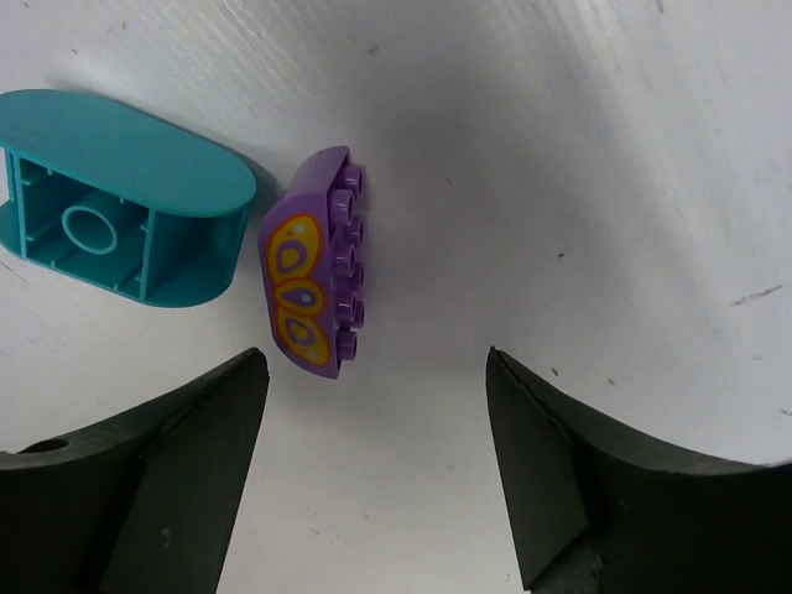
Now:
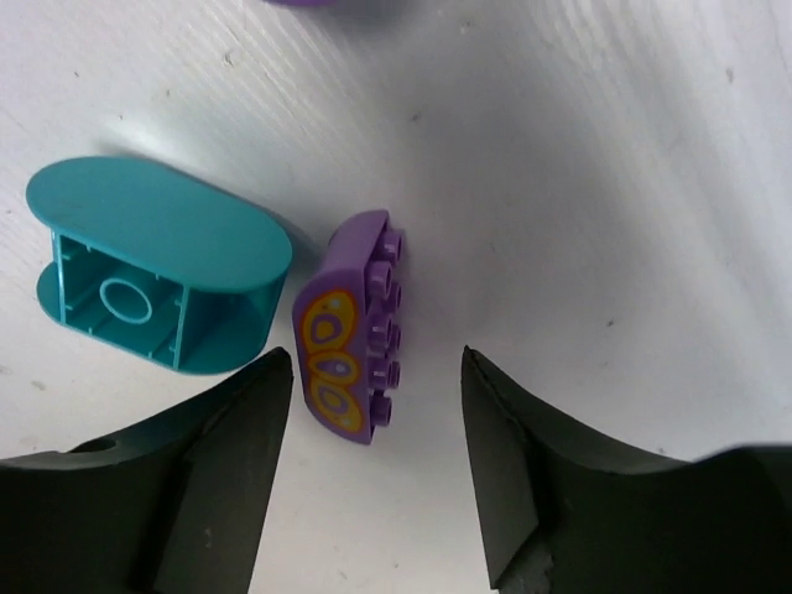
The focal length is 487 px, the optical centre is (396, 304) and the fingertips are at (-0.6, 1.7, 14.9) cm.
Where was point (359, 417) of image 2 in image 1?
[326, 349]
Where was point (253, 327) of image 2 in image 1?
[218, 263]
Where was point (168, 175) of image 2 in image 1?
[128, 111]
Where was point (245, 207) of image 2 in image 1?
[207, 144]
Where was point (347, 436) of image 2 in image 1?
[314, 370]
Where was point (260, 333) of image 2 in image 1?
[226, 269]
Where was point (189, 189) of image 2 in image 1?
[150, 125]
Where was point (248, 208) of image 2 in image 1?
[210, 145]
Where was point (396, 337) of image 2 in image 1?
[360, 274]
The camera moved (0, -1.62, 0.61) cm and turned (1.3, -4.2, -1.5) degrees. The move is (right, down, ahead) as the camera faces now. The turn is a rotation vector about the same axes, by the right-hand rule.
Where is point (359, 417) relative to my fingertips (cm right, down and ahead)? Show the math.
In image 1: (326, 349)
Lens distortion: small
Without the rotation = (326, 349) rotated by (-1.3, 4.2, 1.5) degrees = (361, 358)
Shift in y = 358 - 417 = -59 px
Pixels from centre = 358 - 304 = 54 px
Depth = (focal length · move down - pixels from centre · move ahead) / shift = (487 · (-1.62) - 54 · 0.61) / (-59) = (-788.94 - 32.94) / (-59) = -821.88 / (-59) = 13.9 cm
Right of the camera = (x - centre x) · depth / focal length = (359 - 396) · 13.9 / 487 = -1.1 cm
Down from the camera = (y - centre y) · depth / focal length = (417 - 304) · 13.9 / 487 = 3.2 cm
Offset = (right, down, depth) - fingertips = (-1.1, 3.2, 13.9) - (-0.6, 1.7, 14.9) = (-0.5, 1.5, -1.0) cm
Is that point where the fingertips would close? yes
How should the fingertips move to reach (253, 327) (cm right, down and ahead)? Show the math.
In image 1: (218, 263)
Lens distortion: small
Without the rotation = (218, 263) rotated by (-1.3, 4.2, 1.5) degrees = (259, 271)
Shift in y = 271 - 327 = -56 px
Pixels from centre = 271 - 304 = -33 px
Depth = (focal length · move down - pixels from centre · move ahead) / shift = (487 · (-1.62) - (-33) · 0.61) / (-56) = (-788.94 - (-20.13)) / (-56) = -768.81 / (-56) = 13.7 cm
Right of the camera = (x - centre x) · depth / focal length = (253 - 396) · 13.7 / 487 = -4.0 cm
Down from the camera = (y - centre y) · depth / focal length = (327 - 304) · 13.7 / 487 = 0.6 cm
Offset = (right, down, depth) - fingertips = (-4.0, 0.6, 13.7) - (-0.6, 1.7, 14.9) = (-3.4, -1.1, -1.2) cm
Is that point where the fingertips would close? maybe
